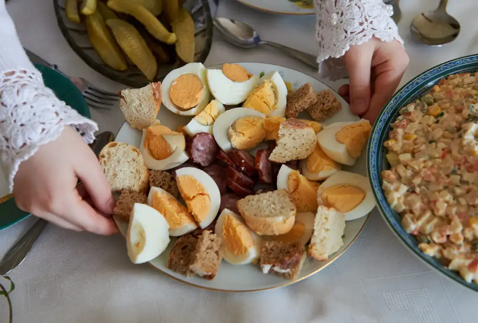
Prompt: Tell me the width of the halved boiled egg @ x=198, y=194 in the real world. (Unit: inches) Answer in a sentence.
Response: The halved boiled egg @ x=198, y=194 has a width of 1.3 inches.

Prompt: Grasp planning: width of the piece of white bread @ x=268, y=212 in inches? Answer in a sentence.
Response: Side to side, the width of the piece of white bread @ x=268, y=212 is about 1.6 inches.

Prompt: Please compute the straight-line distance between the plate on table @ x=253, y=271 and the silver spoon @ x=253, y=40. (Unit: inches) Answer in a sentence.
Response: From the plate on table @ x=253, y=271 to the silver spoon @ x=253, y=40 it is 11.8 inches.

Prompt: Which sits in front relative to the camera, the halved boiled egg @ x=198, y=194 or the silver spoon @ x=253, y=40? Answer in a sentence.
Response: Of the halved boiled egg @ x=198, y=194 and the silver spoon @ x=253, y=40, the lower depth value goes to the halved boiled egg.

Prompt: Determine whether the plate on table @ x=253, y=271 is wider than 5 inches. (Y/N)
Response: Y

